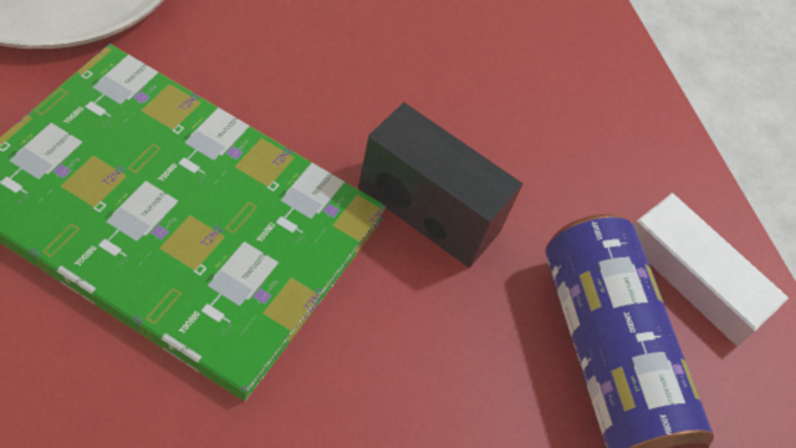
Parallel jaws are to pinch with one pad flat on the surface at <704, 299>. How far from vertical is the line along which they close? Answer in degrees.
90
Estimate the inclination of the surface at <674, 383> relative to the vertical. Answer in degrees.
79
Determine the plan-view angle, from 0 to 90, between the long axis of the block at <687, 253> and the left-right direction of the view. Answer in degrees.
49
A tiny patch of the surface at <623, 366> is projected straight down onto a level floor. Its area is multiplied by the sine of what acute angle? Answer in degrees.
52
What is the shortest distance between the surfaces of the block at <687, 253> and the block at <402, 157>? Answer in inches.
3.1
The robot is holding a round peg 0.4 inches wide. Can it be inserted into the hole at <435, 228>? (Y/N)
Y
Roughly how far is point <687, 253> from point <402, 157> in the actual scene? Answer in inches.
7.1
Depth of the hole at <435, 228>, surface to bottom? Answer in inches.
0.3
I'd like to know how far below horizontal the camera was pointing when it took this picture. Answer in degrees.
56
